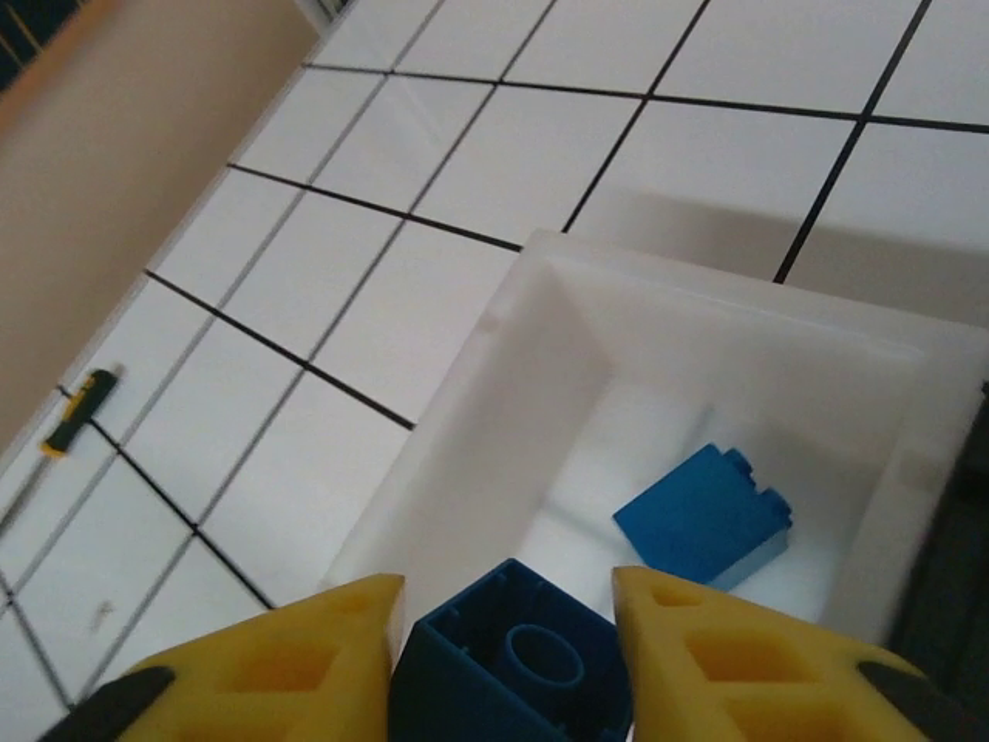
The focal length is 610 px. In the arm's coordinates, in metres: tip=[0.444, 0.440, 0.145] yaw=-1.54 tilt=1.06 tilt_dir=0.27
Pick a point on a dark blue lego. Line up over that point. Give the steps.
Dark blue lego: pixel (518, 662)
Where the gripper would land: (527, 611)
Gap right in the picture ≈ 0.003 m
Gap up in the picture ≈ -0.008 m
Picture right, in the arm's axes = (cos(yaw), sin(yaw)) = (cos(-1.54), sin(-1.54)) = (0.031, -1.000)
Picture up, in the arm's axes = (-sin(yaw), cos(yaw)) = (1.000, 0.031)
Move = gap right × picture right + gap up × picture up = 0.003 × (0.031, -1.000) + (-0.008) × (1.000, 0.031) = (-0.008, -0.003) m
Target = tip + move = (0.444, 0.440) + (-0.008, -0.003) = (0.436, 0.437) m
Distance to move = √((-0.008)² + (-0.003)²) = 0.009 m
Already lined up (within 0.02 m)? 0.009 < 0.02, so yes
